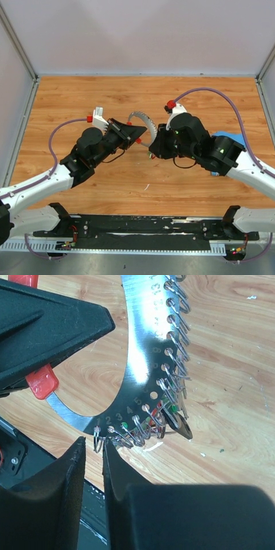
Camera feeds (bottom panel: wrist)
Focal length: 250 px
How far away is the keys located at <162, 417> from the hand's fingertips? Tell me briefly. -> Measured at the fingertips, my distance to the keys located at <162, 417> is 4.3 cm.
